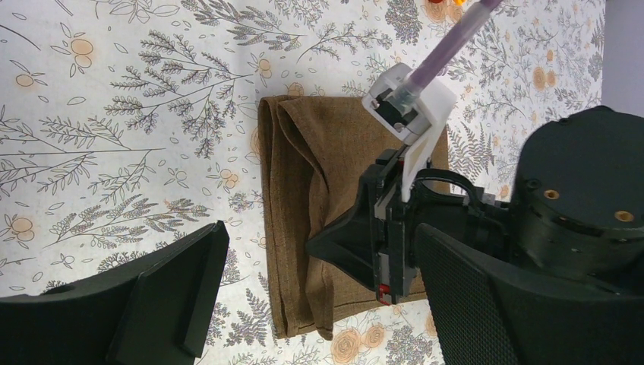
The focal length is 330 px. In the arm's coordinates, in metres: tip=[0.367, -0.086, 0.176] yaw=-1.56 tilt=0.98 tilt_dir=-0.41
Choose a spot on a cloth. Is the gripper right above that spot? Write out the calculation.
Cloth: at (316, 161)
Where the gripper would land: (226, 205)
Gap right in the image ≈ 0.080 m
Gap up in the image ≈ 0.041 m
Image right, in the arm's axes = (cos(yaw), sin(yaw)) = (cos(-1.56), sin(-1.56)) = (0.011, -1.000)
Image up, in the arm's axes = (-sin(yaw), cos(yaw)) = (1.000, 0.011)
Move = gap right × image right + gap up × image up = 0.080 × (0.011, -1.000) + 0.041 × (1.000, 0.011) = (0.042, -0.080) m
Target = tip + move = (0.367, -0.086) + (0.042, -0.080) = (0.409, -0.166) m
Distance to move = √(0.042² + (-0.080)²) = 0.090 m
Lined up (within 0.02 m)? 0.090 ≥ 0.02, so no
